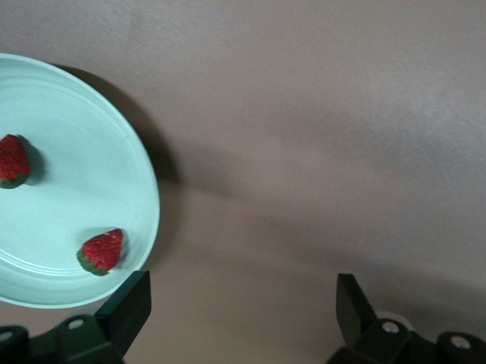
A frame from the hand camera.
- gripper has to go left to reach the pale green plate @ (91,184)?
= yes
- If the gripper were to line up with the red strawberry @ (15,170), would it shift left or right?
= left
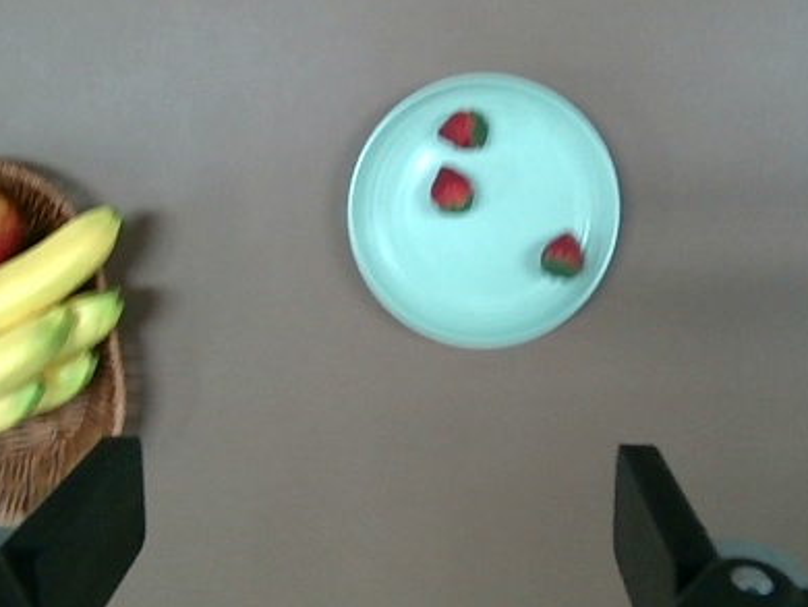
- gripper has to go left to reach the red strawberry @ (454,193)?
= no
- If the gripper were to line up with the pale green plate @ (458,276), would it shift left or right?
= right
